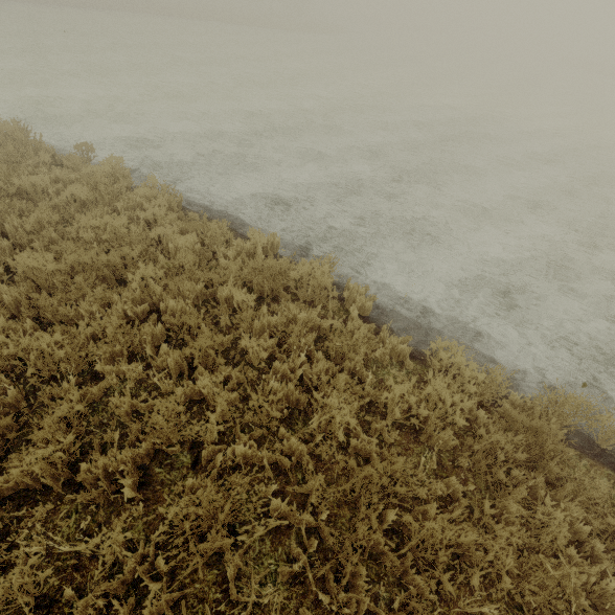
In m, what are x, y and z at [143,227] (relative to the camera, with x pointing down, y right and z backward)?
(-1.46, -3.01, -6.07)

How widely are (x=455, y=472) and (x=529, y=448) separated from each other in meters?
0.83

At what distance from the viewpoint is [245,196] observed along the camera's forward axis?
8.01 metres

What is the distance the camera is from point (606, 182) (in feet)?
39.2

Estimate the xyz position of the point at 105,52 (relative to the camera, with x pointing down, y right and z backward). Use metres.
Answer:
(-16.00, -12.77, -20.86)

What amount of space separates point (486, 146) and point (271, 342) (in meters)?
13.6

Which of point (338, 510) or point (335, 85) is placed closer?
point (338, 510)

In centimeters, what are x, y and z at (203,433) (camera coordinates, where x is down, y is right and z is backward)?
(128, -106, -336)

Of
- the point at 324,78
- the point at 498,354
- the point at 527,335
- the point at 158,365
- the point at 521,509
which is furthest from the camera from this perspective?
the point at 324,78

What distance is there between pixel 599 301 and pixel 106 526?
858 centimetres

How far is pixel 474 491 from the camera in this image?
3.32 meters

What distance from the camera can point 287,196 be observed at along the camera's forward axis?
8260 mm

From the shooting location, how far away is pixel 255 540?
298cm

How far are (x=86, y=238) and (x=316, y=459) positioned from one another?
196 inches

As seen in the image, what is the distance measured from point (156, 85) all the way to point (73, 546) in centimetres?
1875

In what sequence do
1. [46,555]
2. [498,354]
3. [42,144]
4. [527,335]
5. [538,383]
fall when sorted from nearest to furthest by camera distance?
[46,555] < [538,383] < [498,354] < [527,335] < [42,144]

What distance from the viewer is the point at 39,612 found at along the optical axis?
2475mm

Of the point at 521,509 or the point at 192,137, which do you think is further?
the point at 192,137

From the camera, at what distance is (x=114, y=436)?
3.26m

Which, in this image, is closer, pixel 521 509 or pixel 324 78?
pixel 521 509
